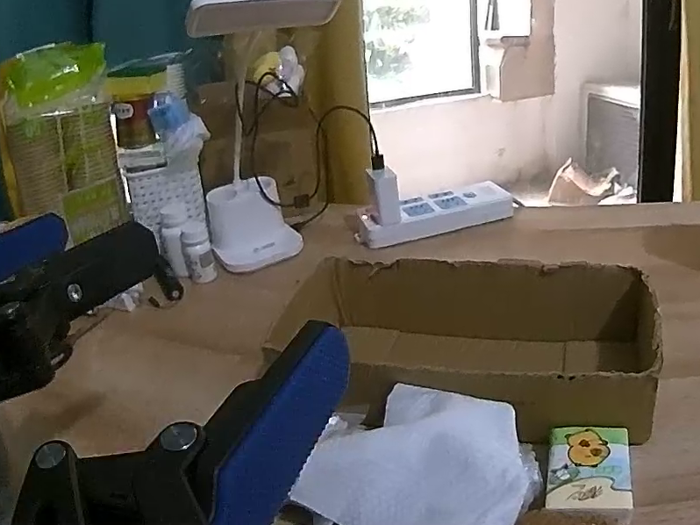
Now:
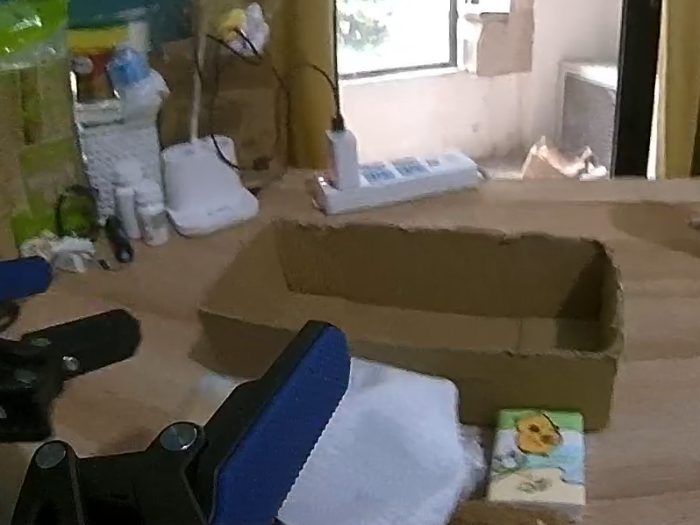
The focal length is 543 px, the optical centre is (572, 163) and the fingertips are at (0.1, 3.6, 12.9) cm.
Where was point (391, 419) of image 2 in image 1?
[457, 439]
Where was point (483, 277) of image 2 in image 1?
[528, 306]
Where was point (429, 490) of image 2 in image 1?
[494, 502]
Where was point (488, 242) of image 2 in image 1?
[529, 273]
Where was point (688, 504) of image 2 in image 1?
out of view
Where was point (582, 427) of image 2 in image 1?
[628, 440]
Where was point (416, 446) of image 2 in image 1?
[480, 463]
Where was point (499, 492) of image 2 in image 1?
[555, 501]
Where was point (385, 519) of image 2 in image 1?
out of view
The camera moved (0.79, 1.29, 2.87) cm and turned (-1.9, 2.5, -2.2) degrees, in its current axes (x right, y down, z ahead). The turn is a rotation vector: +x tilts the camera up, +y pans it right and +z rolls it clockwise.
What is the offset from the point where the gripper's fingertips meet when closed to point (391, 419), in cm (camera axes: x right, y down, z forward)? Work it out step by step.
In image 1: (457, 439)
Lens distortion: too large to triangulate
Estimated depth ≈ 20.8 cm
Right of the camera ≈ -7.9 cm
Down from the camera ≈ 11.1 cm
From the fingertips = (right, down, depth) - fingertips = (-7.9, 11.1, 20.8) - (0.1, 3.6, 12.9) = (-8.0, 7.5, 7.9) cm
Would closing now pinch that exact spot? no
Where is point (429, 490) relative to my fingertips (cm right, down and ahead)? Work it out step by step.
In image 1: (494, 502)
Lens distortion: too large to triangulate
Estimated depth ≈ 18.4 cm
Right of the camera ≈ -5.8 cm
Down from the camera ≈ 13.2 cm
From the fingertips = (right, down, depth) - fingertips = (-5.8, 13.2, 18.4) - (0.1, 3.6, 12.9) = (-5.9, 9.6, 5.5) cm
Would closing now pinch that exact spot? no
